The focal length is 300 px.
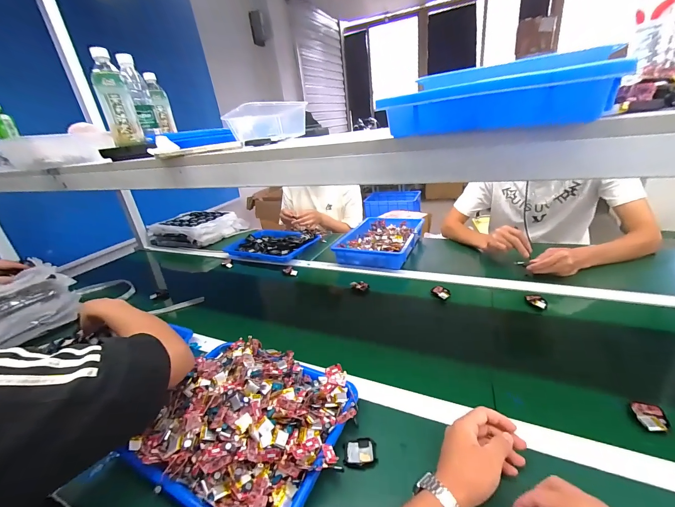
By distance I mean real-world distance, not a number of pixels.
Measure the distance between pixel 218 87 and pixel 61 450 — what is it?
261.1cm

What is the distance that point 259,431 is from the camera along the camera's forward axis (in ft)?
1.346

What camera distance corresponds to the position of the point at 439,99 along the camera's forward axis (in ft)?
0.979

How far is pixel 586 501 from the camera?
293mm

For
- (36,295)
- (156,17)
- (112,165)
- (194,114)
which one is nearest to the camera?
(112,165)

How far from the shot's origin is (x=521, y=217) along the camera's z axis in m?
0.995

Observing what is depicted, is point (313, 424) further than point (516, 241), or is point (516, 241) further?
point (516, 241)

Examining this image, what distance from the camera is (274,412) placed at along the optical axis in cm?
43.7

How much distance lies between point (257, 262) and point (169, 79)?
56.12 inches

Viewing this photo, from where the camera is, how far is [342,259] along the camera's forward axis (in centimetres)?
94.2

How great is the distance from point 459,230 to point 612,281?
17.56 inches

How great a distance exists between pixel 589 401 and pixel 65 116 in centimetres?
178.1

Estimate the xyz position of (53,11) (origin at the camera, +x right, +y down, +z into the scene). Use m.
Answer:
(-0.910, -0.777, 0.950)

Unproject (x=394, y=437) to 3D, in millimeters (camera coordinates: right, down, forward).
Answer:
(84, 272, 440)

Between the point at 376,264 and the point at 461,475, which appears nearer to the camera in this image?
the point at 461,475

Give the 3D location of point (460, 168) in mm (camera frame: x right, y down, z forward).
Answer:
(138, -95, 332)

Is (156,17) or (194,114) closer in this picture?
(156,17)

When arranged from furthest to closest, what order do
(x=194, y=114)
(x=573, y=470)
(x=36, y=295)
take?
(x=194, y=114) > (x=36, y=295) > (x=573, y=470)

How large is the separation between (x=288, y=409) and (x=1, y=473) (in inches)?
11.82

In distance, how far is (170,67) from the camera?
1697 millimetres

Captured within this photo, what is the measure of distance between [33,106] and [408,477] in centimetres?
157.3

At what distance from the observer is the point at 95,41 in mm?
1195

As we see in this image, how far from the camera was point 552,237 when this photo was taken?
995mm
